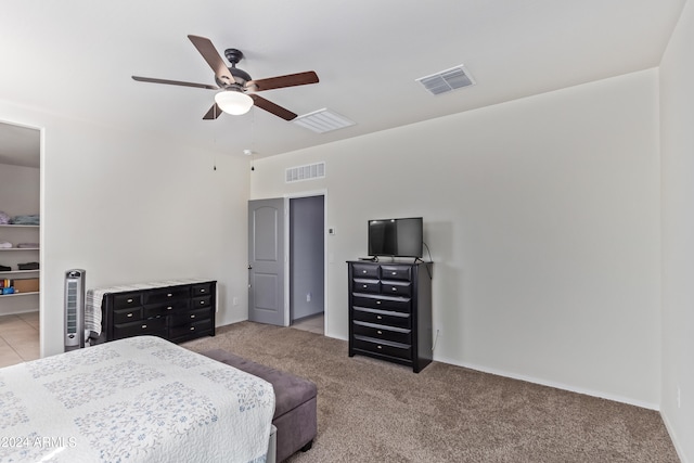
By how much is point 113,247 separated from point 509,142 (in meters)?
4.76

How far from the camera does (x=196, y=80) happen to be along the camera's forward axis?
9.64 feet

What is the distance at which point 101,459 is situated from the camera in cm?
122

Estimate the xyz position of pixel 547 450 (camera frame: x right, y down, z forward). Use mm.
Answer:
(1314, 1439, 2221)

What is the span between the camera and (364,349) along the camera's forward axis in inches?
153

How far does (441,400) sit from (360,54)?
2.90 metres

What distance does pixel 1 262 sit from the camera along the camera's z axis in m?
5.87

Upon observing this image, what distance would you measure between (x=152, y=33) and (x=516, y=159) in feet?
10.8

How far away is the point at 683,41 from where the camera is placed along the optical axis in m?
2.07

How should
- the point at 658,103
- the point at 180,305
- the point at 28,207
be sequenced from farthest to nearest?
1. the point at 28,207
2. the point at 180,305
3. the point at 658,103

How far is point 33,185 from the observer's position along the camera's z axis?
623 centimetres

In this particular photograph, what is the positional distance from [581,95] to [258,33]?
2844 millimetres

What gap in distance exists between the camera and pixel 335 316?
4.80m

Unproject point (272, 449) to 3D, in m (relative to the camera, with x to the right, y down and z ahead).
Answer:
(-0.41, 1.20, 1.87)

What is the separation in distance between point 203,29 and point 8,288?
6157 mm

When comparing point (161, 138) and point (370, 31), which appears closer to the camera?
point (370, 31)

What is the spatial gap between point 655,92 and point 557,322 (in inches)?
83.0

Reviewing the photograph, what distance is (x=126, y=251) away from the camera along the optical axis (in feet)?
14.2

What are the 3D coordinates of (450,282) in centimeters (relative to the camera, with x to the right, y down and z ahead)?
(116, 57, 379)

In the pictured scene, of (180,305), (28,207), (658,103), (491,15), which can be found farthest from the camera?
(28,207)

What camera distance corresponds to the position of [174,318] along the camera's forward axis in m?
4.35

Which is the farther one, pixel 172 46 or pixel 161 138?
pixel 161 138

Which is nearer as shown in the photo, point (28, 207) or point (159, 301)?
point (159, 301)
